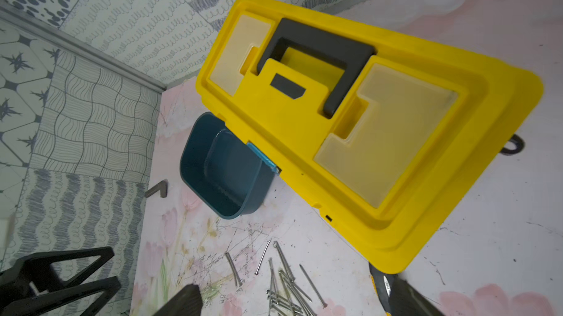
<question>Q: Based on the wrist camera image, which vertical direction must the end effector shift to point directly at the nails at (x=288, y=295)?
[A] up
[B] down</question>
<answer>B</answer>
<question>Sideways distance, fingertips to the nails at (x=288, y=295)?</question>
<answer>Left 11 millimetres</answer>
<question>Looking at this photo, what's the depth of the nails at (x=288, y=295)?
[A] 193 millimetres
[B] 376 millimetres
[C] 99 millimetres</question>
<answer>B</answer>
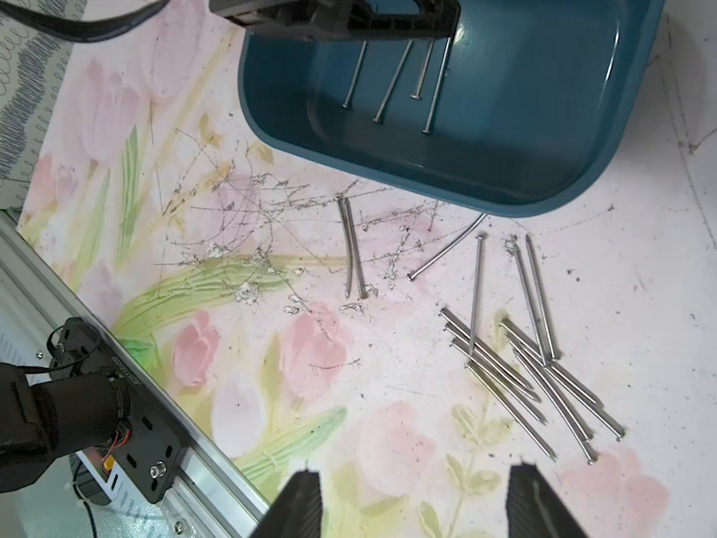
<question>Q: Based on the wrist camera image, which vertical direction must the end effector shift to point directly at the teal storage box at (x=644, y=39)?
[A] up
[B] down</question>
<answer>A</answer>
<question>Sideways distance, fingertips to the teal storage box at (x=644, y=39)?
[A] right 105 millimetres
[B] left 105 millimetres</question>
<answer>A</answer>
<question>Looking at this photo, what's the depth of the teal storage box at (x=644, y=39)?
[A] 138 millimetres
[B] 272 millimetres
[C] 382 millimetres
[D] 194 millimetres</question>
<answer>D</answer>
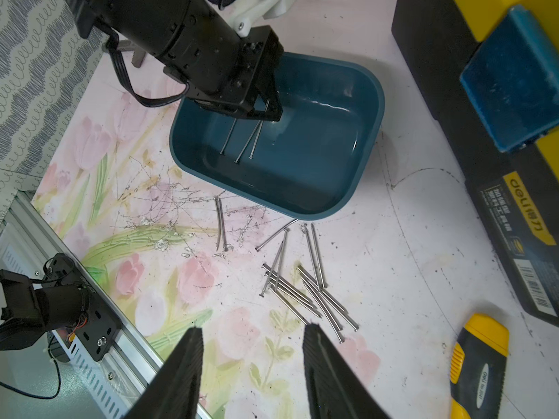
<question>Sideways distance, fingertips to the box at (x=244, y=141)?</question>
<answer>Left 12 millimetres</answer>
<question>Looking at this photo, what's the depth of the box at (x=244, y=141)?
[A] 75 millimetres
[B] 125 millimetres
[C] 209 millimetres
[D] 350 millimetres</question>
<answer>D</answer>
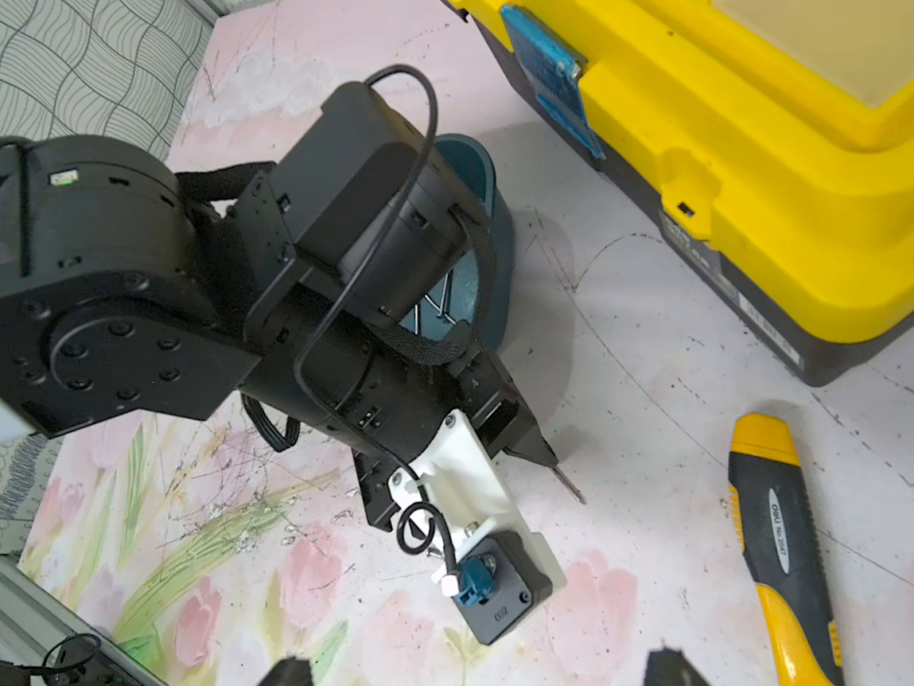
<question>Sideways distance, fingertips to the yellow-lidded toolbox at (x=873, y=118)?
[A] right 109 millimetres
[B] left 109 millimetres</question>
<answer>A</answer>
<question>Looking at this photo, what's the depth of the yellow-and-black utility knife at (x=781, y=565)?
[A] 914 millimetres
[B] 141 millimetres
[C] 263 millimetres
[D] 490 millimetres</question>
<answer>C</answer>
